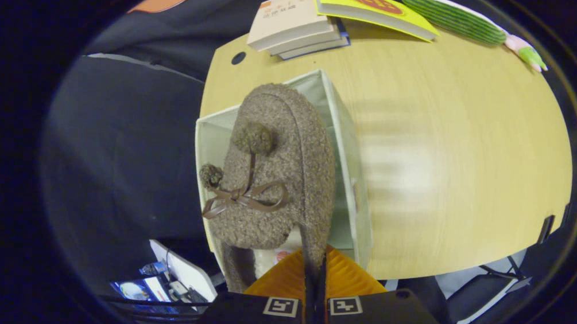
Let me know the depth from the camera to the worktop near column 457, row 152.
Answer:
About 9 inches.
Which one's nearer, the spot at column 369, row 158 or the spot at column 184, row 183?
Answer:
The spot at column 369, row 158.
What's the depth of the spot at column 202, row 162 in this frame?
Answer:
About 10 inches.
